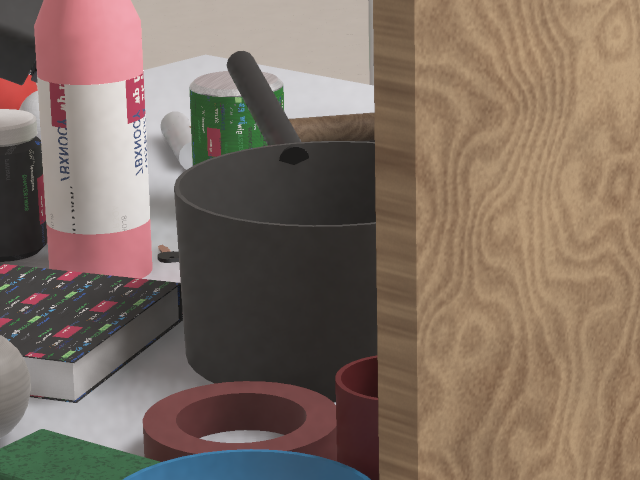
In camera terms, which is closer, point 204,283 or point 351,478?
point 351,478

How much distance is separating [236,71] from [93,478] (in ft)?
1.69

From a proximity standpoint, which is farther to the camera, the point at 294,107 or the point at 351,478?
the point at 294,107

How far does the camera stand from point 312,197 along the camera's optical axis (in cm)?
147.6

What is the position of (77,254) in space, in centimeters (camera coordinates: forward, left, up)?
(153.3, 17.5, -1.0)

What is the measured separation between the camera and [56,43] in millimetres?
1489

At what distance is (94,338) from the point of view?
1.35m

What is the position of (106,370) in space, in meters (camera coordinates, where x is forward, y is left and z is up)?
(1.364, 0.137, -0.084)

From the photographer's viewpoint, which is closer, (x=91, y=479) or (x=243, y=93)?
(x=91, y=479)

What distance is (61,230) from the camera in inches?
60.37

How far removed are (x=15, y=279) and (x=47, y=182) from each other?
9.5 cm

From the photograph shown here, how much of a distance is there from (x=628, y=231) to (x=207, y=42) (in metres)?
5.09

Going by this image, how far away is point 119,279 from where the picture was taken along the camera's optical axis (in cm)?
146.6

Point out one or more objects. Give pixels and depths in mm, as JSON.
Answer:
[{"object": "key", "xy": [167, 255], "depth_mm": 1595}]

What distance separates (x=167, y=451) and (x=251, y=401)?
90 millimetres

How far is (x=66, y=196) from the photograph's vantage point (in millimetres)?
1522

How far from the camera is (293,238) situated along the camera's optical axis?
1284 mm

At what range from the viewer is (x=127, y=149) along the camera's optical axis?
1.52 m
